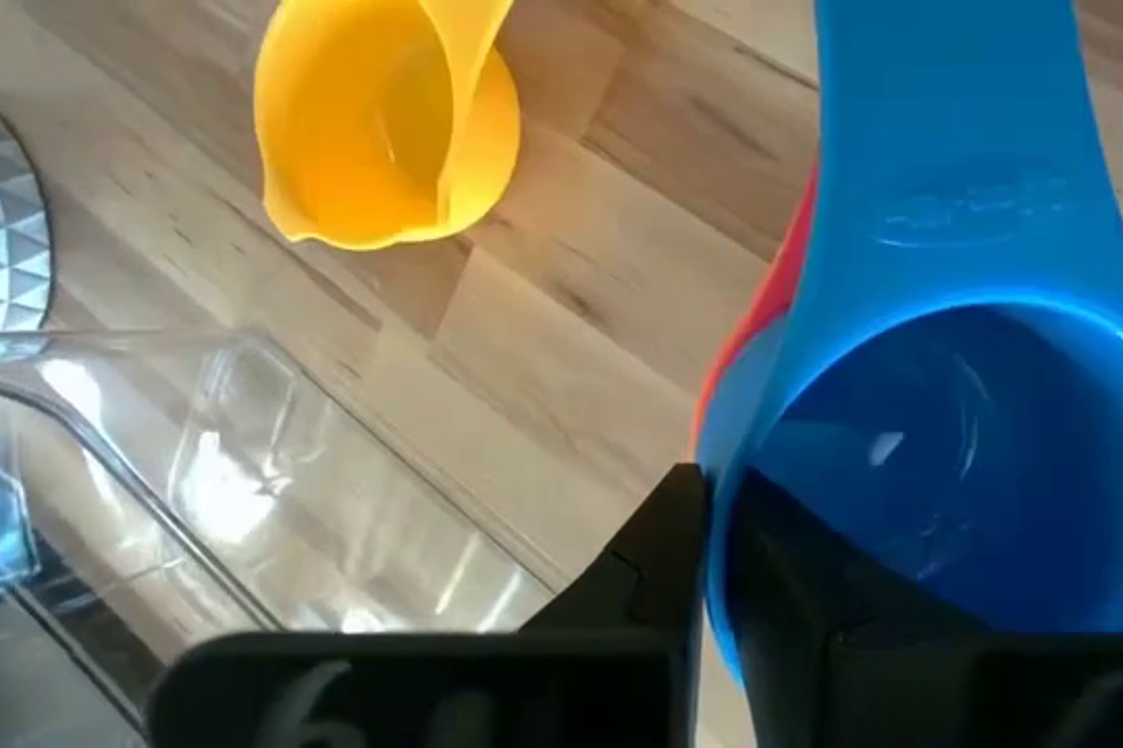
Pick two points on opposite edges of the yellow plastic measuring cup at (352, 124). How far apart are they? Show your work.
Physical span ≈ 7.4 cm
Edge pixels: (256, 124), (518, 124)
Span in pixels = 518 − 256 = 262 px
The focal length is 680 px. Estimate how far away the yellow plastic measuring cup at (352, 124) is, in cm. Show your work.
Distance = focal length × physical span ÷ span in pixels = 680 × 7.4 ÷ 262 = 19.2 cm
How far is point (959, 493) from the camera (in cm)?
12.2
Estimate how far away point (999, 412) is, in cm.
12.0
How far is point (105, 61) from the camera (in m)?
0.271
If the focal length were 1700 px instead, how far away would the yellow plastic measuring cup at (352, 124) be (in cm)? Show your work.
Distance = focal length × physical span ÷ span in pixels = 1700 × 7.4 ÷ 262 = 48.0 cm
